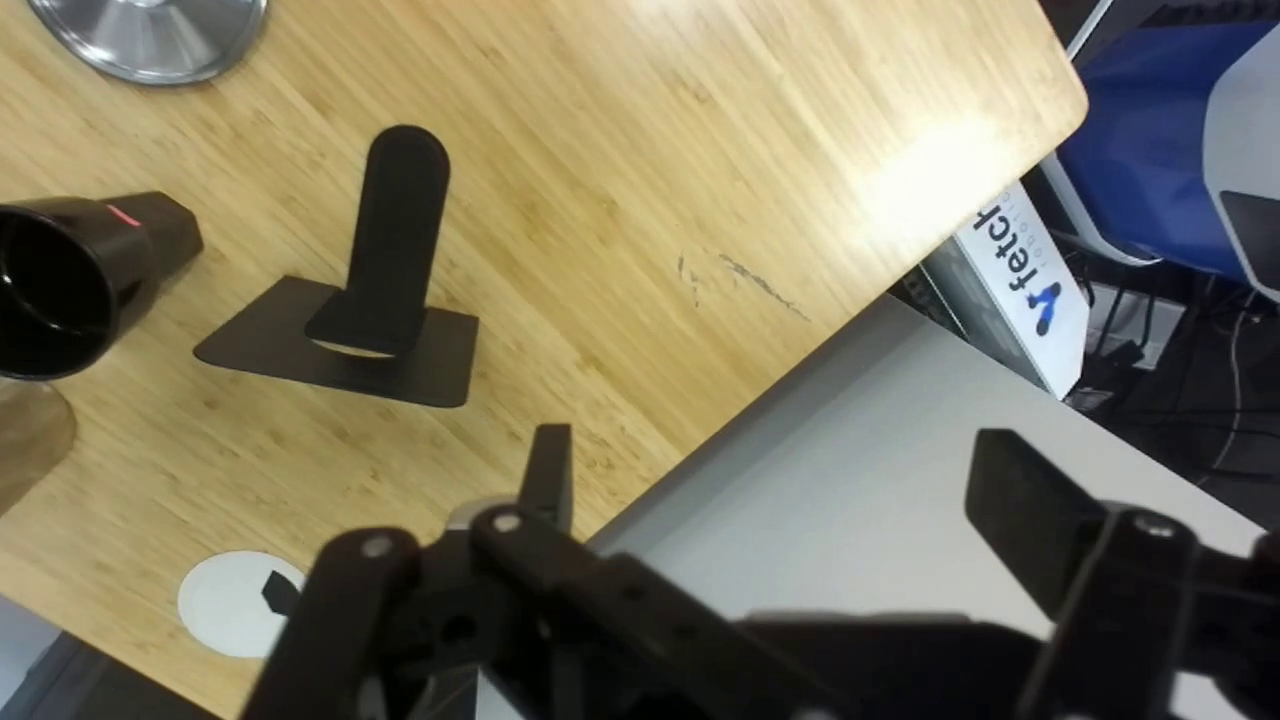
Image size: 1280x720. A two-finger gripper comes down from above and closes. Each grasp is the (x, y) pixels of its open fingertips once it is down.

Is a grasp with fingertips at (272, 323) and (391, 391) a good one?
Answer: No

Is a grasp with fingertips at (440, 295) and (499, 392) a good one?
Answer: No

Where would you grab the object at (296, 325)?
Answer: [[187, 299], [246, 388]]

